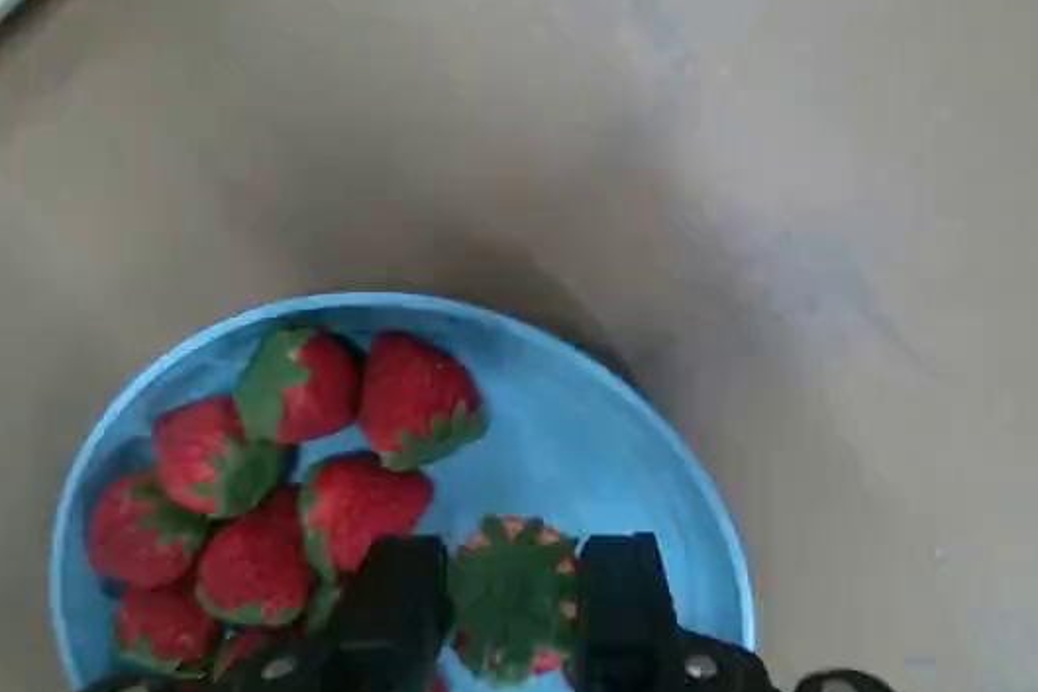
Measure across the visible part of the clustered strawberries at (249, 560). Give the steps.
Real size ≈ 3.0 cm
Edge pixels: (240, 517), (263, 625)
Size in the image = sqrt((263 - 240)^2 + (625 - 517)^2) = 110 px
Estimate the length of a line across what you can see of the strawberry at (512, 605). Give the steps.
Real size ≈ 3.0 cm
Edge pixels: (512, 518), (512, 683)
Size in the image = 683 - 518 = 165 px
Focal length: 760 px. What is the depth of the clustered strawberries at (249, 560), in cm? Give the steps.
Distance = focal length * real size / size in the image = 760 * 3.0 / 110 = 20.7 cm
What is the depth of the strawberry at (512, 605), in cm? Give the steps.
Distance = focal length * real size / size in the image = 760 * 3.0 / 165 = 13.8 cm
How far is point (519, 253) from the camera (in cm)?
20.8
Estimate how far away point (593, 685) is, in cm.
11.0
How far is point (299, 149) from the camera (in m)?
0.205
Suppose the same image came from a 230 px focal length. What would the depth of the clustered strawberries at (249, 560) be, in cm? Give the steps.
Distance = focal length * real size / size in the image = 230 * 3.0 / 110 = 6.3 cm
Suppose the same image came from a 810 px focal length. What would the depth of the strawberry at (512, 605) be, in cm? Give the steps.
Distance = focal length * real size / size in the image = 810 * 3.0 / 165 = 14.7 cm
